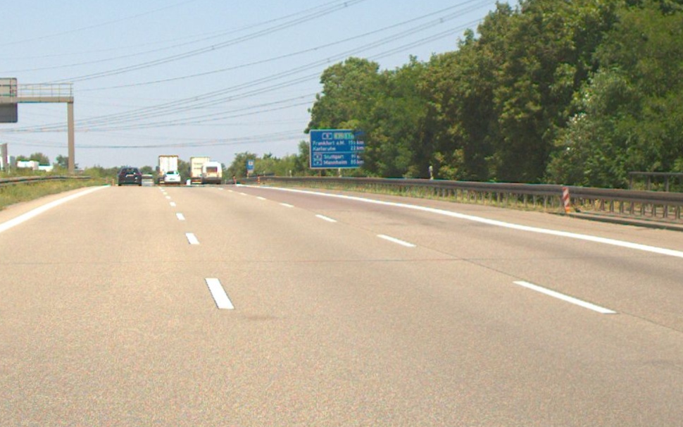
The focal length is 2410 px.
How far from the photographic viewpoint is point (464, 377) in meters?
16.6

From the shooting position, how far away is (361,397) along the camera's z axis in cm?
1508

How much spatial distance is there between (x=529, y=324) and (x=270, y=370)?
526 centimetres

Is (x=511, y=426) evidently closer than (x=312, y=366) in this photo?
Yes

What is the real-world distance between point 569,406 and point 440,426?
57.2 inches

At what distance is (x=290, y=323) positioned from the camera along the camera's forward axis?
21.6 metres

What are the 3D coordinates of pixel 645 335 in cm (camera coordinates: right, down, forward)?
(258, 103, 2066)

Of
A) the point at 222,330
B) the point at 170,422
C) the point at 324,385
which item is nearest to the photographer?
the point at 170,422

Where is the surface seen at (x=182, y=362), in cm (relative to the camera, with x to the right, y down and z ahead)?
(-115, 107, 1740)

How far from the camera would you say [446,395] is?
15.3 meters

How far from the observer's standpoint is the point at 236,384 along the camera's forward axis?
15.8 meters

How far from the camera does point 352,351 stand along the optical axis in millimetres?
18494

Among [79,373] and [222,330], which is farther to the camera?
[222,330]

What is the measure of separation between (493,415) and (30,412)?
2.71 metres

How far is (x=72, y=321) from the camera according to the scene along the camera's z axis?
2137cm

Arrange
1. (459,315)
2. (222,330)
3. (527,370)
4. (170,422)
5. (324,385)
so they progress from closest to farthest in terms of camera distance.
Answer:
(170,422) < (324,385) < (527,370) < (222,330) < (459,315)

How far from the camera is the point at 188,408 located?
14.3 m

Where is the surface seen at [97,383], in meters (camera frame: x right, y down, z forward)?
(-1.60, 1.11, 15.75)

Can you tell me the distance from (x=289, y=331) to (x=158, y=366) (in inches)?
139

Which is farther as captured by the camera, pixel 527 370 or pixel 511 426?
pixel 527 370

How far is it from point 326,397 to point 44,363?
2936mm

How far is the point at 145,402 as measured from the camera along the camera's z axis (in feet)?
47.6

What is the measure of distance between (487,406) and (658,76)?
65.3 metres
